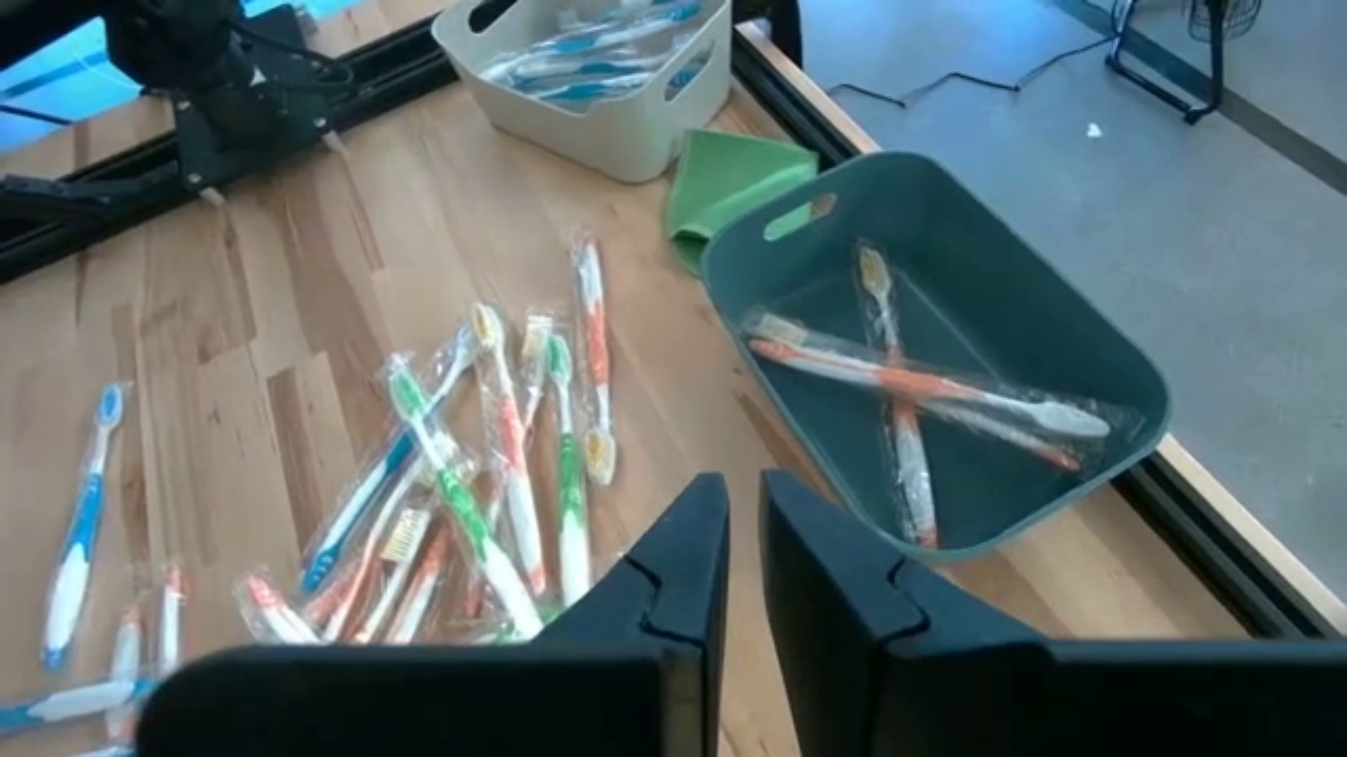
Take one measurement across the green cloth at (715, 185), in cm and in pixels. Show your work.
True size ~ 9.5 cm
Edge pixels: (665, 228), (768, 141)
Size in the image = sqrt((768 - 665)**2 + (228 - 141)**2) = 135 px
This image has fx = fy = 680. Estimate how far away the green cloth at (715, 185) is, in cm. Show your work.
Distance = focal length * true size / size in the image = 680 * 9.5 / 135 = 47.9 cm
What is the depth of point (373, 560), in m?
0.366
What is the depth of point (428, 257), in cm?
49.0
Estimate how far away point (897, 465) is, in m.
0.352
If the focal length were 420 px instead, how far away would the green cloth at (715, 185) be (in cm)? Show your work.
Distance = focal length * true size / size in the image = 420 * 9.5 / 135 = 29.6 cm
